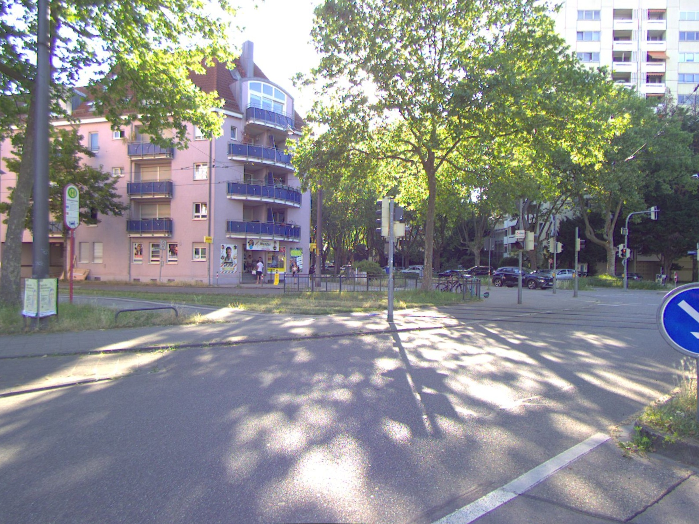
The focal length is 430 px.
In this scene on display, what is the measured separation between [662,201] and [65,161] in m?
56.4

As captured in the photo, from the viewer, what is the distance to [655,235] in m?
50.6

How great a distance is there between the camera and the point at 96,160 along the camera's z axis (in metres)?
32.2

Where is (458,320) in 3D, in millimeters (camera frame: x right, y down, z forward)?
(3097, 1602, 12444)

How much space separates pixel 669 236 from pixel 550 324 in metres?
54.8

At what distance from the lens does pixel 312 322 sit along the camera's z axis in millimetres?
11087

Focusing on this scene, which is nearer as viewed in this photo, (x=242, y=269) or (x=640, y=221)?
(x=242, y=269)

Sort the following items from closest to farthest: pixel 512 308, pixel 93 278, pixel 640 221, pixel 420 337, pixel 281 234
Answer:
pixel 420 337, pixel 512 308, pixel 93 278, pixel 281 234, pixel 640 221

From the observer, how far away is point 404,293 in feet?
67.5

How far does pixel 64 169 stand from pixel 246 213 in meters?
12.9

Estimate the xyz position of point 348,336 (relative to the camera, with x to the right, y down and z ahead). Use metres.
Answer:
(-0.03, 1.58, 9.41)

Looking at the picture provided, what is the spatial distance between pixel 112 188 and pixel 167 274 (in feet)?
25.7

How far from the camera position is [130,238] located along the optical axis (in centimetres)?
3165

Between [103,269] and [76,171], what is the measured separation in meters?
7.74

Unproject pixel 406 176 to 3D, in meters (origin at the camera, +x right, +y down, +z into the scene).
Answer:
(3.08, -4.44, 23.59)

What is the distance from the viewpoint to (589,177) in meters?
39.7

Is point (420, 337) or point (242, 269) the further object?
point (242, 269)

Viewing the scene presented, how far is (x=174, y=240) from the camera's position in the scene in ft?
101

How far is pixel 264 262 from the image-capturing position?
33.4m

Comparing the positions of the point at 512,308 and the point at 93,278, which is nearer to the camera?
the point at 512,308

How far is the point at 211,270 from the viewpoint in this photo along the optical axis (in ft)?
98.9

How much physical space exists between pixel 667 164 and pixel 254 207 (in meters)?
37.0

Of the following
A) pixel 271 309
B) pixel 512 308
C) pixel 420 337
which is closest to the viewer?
pixel 420 337
